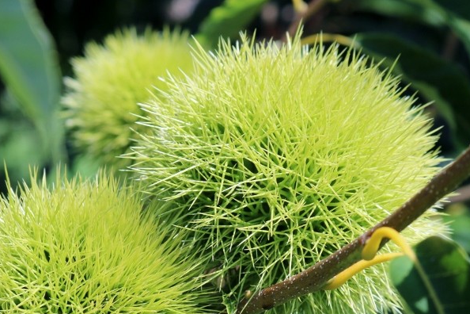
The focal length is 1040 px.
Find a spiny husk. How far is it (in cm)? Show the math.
Location: (287, 170)
Edges: (171, 77), (399, 306)
Span in pixels = √((399 - 171)² + (306 - 77)²) = 323 px
Actual span ≈ 6.4 cm
Depth = focal length × actual span / span in pixels = 1040 × 6.4 / 323 = 20.6 cm
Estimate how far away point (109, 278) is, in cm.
19.9
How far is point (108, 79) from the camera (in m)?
0.282
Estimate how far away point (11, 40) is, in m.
0.273
